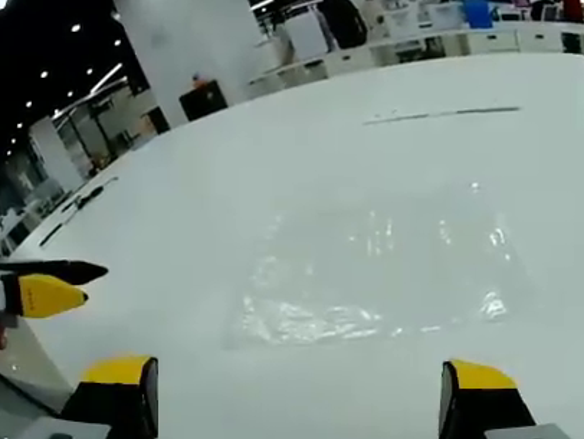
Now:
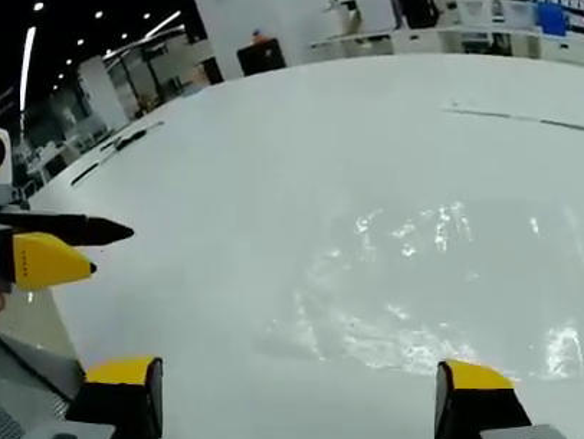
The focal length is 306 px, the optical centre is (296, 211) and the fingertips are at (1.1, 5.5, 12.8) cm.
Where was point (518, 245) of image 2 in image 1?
[446, 227]
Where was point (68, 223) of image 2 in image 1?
[53, 268]
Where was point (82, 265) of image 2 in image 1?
[77, 295]
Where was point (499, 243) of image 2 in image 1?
[429, 229]
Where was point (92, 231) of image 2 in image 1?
[74, 272]
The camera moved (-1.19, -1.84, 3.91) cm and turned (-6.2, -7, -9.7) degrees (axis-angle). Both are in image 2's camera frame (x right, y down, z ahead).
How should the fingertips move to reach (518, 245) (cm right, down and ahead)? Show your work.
In image 1: (446, 227)
Lens distortion: too large to triangulate
Depth ≈ 19.7 cm
Right of the camera ≈ 17.8 cm
Down from the camera ≈ 2.7 cm
From the fingertips = (right, down, depth) − fingertips = (17.8, 2.7, 19.7) − (1.1, 5.5, 12.8) = (16.7, -2.8, 6.9) cm
If I closed now, would that point be between the fingertips? no
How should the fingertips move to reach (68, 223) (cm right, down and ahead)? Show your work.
In image 1: (53, 268)
Lens distortion: too large to triangulate
Depth ≈ 21.0 cm
Right of the camera ≈ -19.7 cm
Down from the camera ≈ 1.0 cm
From the fingertips = (right, down, depth) − fingertips = (-19.7, 1.0, 21.0) − (1.1, 5.5, 12.8) = (-20.8, -4.5, 8.2) cm
If I closed now, would that point be between the fingertips? no
